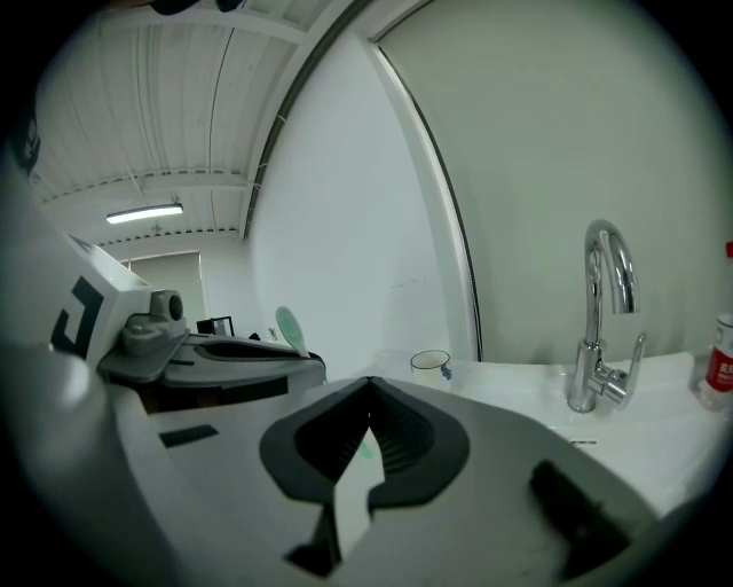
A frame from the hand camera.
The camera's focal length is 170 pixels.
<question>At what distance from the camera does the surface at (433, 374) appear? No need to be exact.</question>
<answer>Around 28 centimeters</answer>
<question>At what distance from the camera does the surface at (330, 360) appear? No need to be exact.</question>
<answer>Around 85 centimeters</answer>
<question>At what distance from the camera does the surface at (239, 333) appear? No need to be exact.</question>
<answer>Around 303 centimeters</answer>
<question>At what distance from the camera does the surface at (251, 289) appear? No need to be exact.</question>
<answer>Around 331 centimeters</answer>
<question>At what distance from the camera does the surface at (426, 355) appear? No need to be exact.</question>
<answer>Around 34 centimeters</answer>
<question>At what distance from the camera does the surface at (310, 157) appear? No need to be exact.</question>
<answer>Around 78 centimeters</answer>
